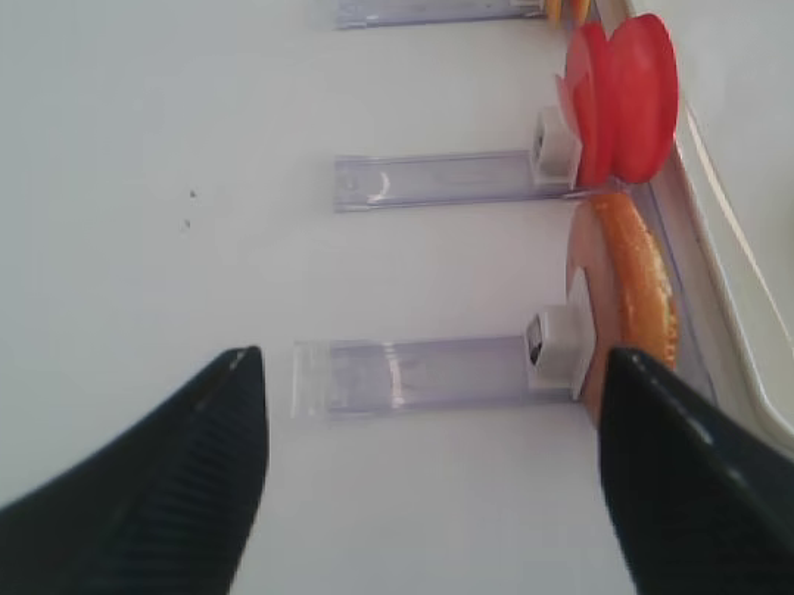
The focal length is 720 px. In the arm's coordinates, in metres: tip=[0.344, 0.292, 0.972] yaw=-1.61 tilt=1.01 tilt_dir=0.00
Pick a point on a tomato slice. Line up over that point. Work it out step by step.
Tomato slice: at (643, 71)
Going straight down, the gripper lands at: (460, 584)
Gap right in the picture ≈ 0.091 m
Gap up in the picture ≈ 0.196 m
Picture right, in the arm's axes = (cos(yaw), sin(yaw)) = (cos(-1.61), sin(-1.61)) = (-0.039, -0.999)
Picture up, in the arm's axes = (-sin(yaw), cos(yaw)) = (0.999, -0.039)
Move = gap right × picture right + gap up × picture up = 0.091 × (-0.039, -0.999) + 0.196 × (0.999, -0.039) = (0.192, -0.099) m
Goal = tip + move = (0.344, 0.292) + (0.192, -0.099) = (0.536, 0.193) m
Length of the move = √(0.192² + (-0.099)²) = 0.216 m
Lined up before the move (within 0.02 m)? 0.216 ≥ 0.02, so no
